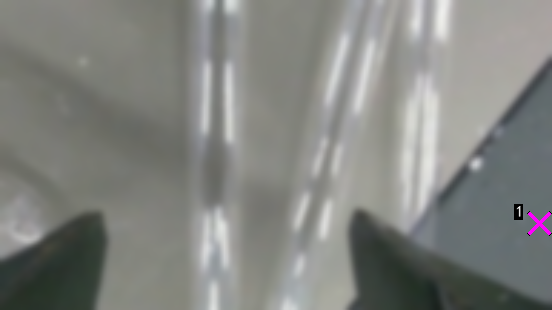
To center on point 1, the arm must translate right.
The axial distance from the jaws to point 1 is 22 mm.
